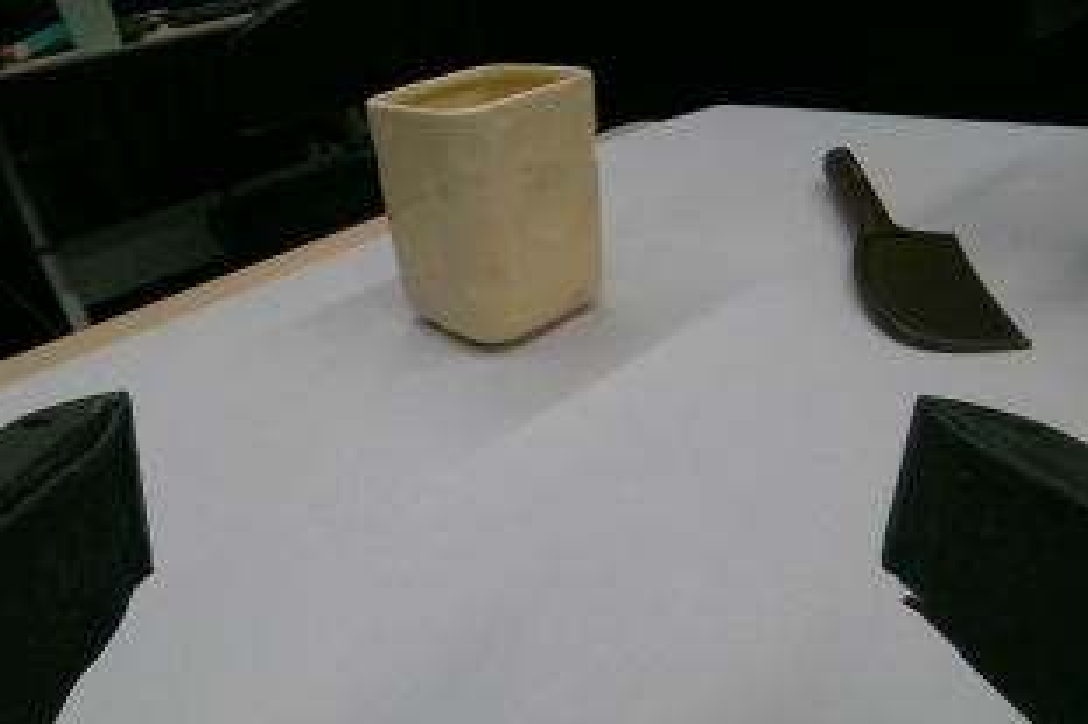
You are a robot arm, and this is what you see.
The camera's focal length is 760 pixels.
the cream square cup located at (484, 131) width ... 10 cm
the spatula handle-the cream square cup located at (484, 131) closer to camera ... the cream square cup
